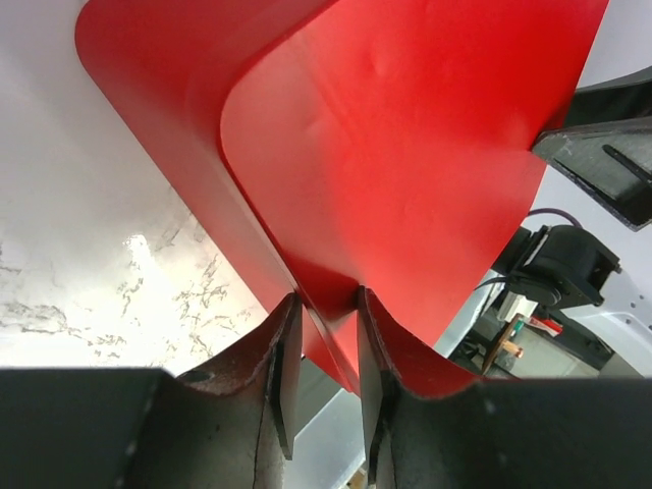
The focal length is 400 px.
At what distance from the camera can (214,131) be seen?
0.079m

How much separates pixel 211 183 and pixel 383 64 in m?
0.055

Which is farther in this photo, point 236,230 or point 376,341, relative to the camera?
point 236,230

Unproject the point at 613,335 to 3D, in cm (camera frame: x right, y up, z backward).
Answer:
(29.7, -9.4, -41.7)

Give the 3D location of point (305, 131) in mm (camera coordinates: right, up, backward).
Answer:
(-6, 27, -95)

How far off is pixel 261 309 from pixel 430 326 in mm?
99

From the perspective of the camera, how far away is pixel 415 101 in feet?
0.403

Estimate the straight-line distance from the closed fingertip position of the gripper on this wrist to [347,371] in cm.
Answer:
4.5

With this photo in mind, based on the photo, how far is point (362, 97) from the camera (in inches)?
4.12

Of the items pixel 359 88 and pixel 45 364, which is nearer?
pixel 359 88

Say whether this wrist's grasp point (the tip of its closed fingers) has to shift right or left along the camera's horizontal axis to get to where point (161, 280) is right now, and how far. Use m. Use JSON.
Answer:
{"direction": "left", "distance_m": 0.069}

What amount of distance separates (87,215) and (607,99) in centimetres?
27.8

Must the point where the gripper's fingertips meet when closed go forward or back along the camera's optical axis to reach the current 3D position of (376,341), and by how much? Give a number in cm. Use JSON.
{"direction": "back", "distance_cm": 5.3}

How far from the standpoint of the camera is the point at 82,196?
123 millimetres

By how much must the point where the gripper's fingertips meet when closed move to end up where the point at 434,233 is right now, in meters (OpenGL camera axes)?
(0.048, 0.024, -0.030)

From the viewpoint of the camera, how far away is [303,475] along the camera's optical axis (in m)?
0.476

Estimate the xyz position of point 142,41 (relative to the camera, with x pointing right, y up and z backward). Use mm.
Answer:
(-43, 46, -89)

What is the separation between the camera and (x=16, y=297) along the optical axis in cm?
12.3

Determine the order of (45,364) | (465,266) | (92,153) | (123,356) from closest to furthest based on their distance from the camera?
(92,153) → (45,364) → (123,356) → (465,266)

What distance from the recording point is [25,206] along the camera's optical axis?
0.370 feet

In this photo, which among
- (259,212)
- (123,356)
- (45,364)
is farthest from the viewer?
(123,356)

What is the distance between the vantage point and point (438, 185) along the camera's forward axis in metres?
0.161

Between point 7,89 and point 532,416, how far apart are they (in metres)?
0.127

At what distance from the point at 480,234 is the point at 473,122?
0.293ft

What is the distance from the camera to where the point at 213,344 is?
216 millimetres
